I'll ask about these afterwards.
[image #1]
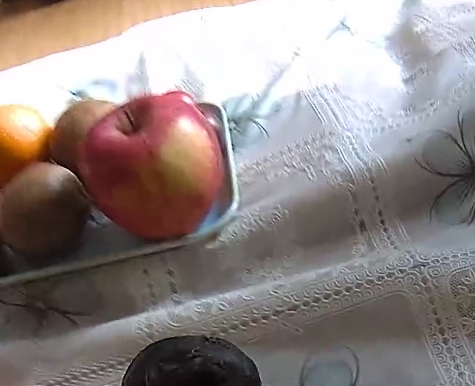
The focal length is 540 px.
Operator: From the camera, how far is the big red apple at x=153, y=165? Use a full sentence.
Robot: The camera is separated from the big red apple at x=153, y=165 by 26.6 centimeters.
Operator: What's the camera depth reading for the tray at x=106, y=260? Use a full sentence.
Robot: The distance from the camera to the tray at x=106, y=260 comes out to 30.0 centimeters.
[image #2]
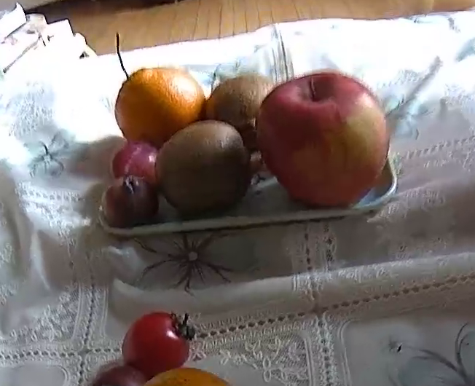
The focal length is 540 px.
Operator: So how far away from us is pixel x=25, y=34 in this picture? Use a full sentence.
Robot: Pixel x=25, y=34 sits 119.5 centimeters from the camera.
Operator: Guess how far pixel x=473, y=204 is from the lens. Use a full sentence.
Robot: From where the picture was taken, pixel x=473, y=204 is about 30.2 centimeters away.
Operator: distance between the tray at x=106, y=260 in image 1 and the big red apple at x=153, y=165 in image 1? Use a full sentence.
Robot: The straight-line distance between the tray at x=106, y=260 in image 1 and the big red apple at x=153, y=165 in image 1 is 7.0 centimeters.
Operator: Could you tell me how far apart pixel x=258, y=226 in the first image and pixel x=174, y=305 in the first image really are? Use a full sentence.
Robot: As the crow flies, pixel x=258, y=226 in the first image to pixel x=174, y=305 in the first image is 6.3 centimeters.
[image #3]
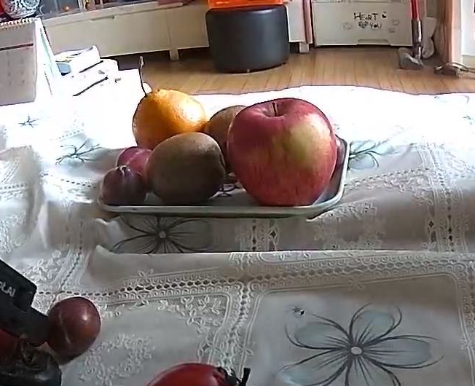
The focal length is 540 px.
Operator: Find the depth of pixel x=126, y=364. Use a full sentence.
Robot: The z-distance from the camera to pixel x=126, y=364 is 28.5 centimeters.
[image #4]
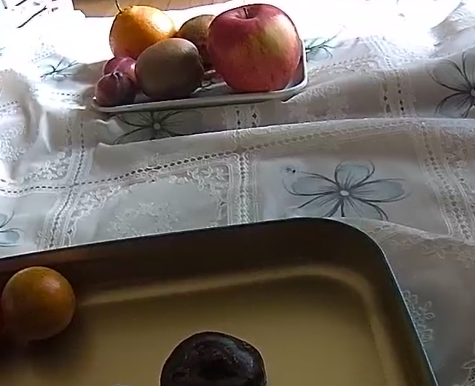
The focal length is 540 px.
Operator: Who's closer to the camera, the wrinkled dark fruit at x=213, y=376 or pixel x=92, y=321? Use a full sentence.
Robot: Between pixel x=92, y=321 and the wrinkled dark fruit at x=213, y=376, the nearer to the camera turns out to be the wrinkled dark fruit at x=213, y=376.
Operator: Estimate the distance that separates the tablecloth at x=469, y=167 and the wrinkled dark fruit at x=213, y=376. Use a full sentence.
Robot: The estimated distance from the wrinkled dark fruit at x=213, y=376 to the tablecloth at x=469, y=167 is 24.1 centimeters.
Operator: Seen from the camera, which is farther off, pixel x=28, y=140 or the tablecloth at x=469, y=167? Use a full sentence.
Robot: For pixel x=28, y=140 versus the tablecloth at x=469, y=167, the deeper object is pixel x=28, y=140.
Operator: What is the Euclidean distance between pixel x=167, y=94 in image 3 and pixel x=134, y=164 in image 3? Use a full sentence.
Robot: The direct distance between pixel x=167, y=94 in image 3 and pixel x=134, y=164 in image 3 works out to 8.1 centimeters.
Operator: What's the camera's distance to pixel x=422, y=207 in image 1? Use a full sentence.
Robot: The camera sees pixel x=422, y=207 in image 1 at a depth of 29.8 centimeters.
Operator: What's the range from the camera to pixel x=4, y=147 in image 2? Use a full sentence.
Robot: Pixel x=4, y=147 in image 2 sits 44.8 centimeters from the camera.
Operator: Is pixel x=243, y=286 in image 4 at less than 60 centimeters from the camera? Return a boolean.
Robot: True
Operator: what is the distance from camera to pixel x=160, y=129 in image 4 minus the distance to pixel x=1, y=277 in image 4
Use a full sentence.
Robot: With pixel x=1, y=277 in image 4 set to zero depth, pixel x=160, y=129 in image 4 sits at 17.5 centimeters.
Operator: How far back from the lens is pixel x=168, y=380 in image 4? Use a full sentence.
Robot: The picture puts pixel x=168, y=380 in image 4 at a depth of 21.6 centimeters.
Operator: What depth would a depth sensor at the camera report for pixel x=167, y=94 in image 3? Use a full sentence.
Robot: The scene depth at pixel x=167, y=94 in image 3 is 47.9 centimeters.
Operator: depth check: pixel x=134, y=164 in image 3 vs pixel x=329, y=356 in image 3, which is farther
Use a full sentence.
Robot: Ranking pixel x=134, y=164 in image 3 and pixel x=329, y=356 in image 3 by depth, the farther comes out as pixel x=134, y=164 in image 3.
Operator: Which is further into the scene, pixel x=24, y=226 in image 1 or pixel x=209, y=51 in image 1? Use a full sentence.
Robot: Depth comparison of pixel x=24, y=226 in image 1 and pixel x=209, y=51 in image 1: the farther is pixel x=209, y=51 in image 1.
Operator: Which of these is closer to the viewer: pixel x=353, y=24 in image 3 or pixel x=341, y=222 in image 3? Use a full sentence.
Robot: Looking at pixel x=353, y=24 in image 3 and pixel x=341, y=222 in image 3, what sits nearer the lens is pixel x=341, y=222 in image 3.
